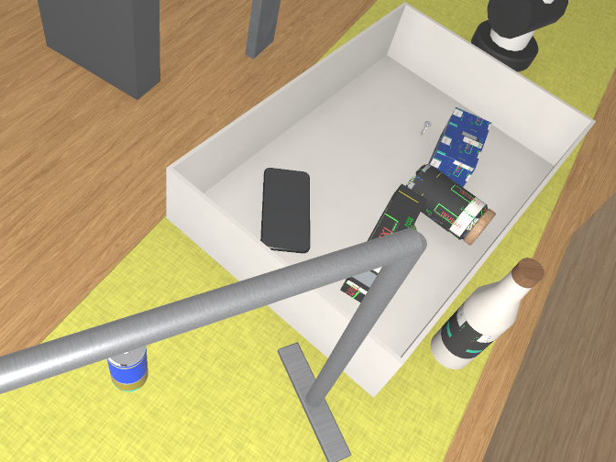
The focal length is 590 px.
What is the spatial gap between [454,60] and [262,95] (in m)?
1.250

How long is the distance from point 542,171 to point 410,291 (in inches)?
15.45

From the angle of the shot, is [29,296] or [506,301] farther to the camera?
[29,296]

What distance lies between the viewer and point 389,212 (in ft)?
2.823

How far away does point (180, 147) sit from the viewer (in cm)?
205.2

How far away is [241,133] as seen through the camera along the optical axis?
2.961ft

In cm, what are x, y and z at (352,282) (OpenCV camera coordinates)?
(5.9, 6.9, 79.5)

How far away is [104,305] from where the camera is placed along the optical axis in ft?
2.614

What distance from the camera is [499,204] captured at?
1.038 meters

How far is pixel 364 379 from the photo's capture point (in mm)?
787

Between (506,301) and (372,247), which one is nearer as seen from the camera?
(372,247)

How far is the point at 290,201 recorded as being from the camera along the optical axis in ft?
3.099

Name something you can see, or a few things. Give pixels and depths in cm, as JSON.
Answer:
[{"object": "bottle", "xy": [484, 315], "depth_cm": 73.4}, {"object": "phone", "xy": [286, 210], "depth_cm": 93.3}, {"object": "jar", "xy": [450, 204], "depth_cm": 93.4}, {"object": "box", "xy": [460, 146], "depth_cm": 99.6}]

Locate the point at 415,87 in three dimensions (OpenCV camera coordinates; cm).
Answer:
(20.9, -28.0, 117.0)

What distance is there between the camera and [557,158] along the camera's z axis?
3.628 ft

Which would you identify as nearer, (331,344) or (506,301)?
(506,301)

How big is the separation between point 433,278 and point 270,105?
0.367 metres

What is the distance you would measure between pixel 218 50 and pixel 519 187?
162.1cm
